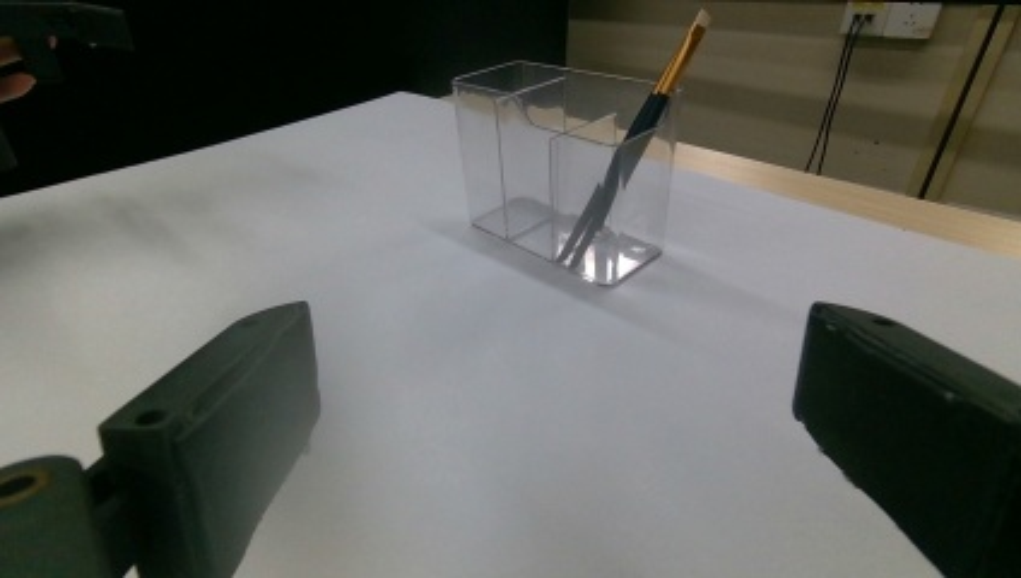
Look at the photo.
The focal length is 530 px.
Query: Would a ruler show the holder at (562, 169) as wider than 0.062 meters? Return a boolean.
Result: true
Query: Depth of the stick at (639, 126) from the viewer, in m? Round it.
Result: Approximately 0.28 meters.
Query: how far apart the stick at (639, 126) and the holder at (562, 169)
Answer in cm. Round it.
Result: Looks like 5 centimeters.
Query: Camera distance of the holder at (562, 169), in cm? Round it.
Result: 28 centimeters from the camera.
